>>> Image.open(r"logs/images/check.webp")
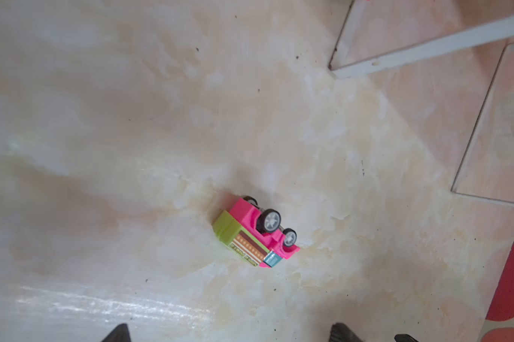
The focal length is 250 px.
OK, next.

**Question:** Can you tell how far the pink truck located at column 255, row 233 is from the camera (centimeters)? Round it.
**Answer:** 15

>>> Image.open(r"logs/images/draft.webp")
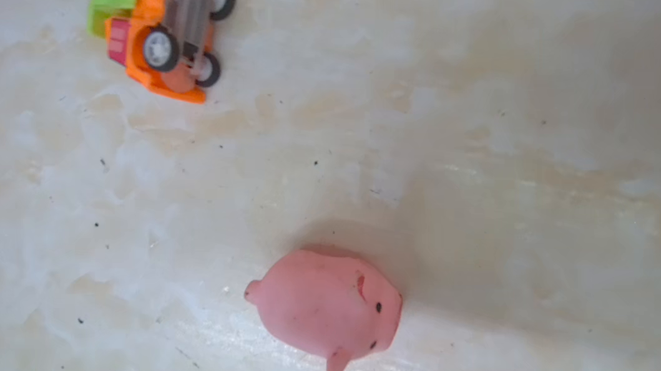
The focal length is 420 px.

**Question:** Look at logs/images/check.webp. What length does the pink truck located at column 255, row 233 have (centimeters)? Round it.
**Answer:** 5

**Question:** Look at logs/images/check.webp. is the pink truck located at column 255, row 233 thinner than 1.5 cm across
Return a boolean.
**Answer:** false

